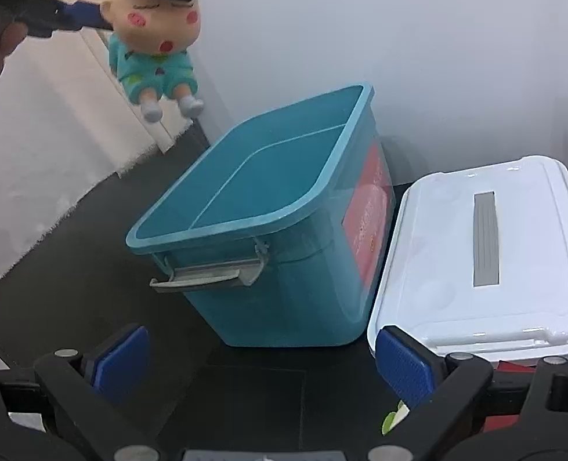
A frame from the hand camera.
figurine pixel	155,35
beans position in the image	Not in frame
